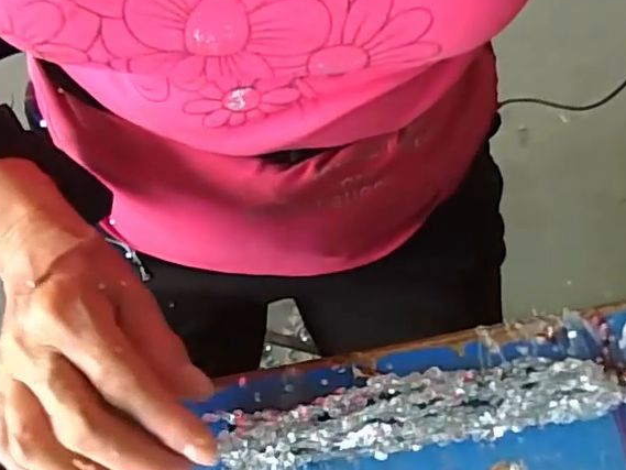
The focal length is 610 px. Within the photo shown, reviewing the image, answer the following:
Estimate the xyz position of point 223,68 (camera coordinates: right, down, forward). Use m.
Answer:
(-0.038, -0.070, 0.265)

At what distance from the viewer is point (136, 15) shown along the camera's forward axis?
0.236 meters

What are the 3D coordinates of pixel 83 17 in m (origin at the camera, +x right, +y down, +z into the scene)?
(-0.088, -0.082, 0.237)

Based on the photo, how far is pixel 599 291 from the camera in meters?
1.050

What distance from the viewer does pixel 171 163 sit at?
35.9 cm

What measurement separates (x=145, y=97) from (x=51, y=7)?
0.076m

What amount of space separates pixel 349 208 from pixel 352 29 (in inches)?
6.52

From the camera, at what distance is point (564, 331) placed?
0.294m

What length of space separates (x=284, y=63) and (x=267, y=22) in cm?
2.5

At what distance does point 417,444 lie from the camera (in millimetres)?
258

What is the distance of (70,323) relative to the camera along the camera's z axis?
0.232m

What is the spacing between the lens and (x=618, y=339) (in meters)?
0.293

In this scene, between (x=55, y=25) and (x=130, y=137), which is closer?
(x=55, y=25)

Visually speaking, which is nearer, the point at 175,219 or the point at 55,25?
the point at 55,25

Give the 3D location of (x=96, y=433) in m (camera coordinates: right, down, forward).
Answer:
(-0.081, 0.074, 0.220)

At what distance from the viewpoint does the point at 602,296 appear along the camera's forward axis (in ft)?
3.435

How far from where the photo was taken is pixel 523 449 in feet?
0.901

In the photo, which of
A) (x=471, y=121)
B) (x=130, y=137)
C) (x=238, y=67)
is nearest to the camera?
(x=238, y=67)

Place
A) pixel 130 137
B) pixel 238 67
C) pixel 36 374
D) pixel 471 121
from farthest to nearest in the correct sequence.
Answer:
pixel 471 121 → pixel 130 137 → pixel 238 67 → pixel 36 374

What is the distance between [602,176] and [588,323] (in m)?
0.902

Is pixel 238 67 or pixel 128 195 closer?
pixel 238 67

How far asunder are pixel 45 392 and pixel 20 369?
20 millimetres

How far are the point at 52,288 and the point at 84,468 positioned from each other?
7.2cm
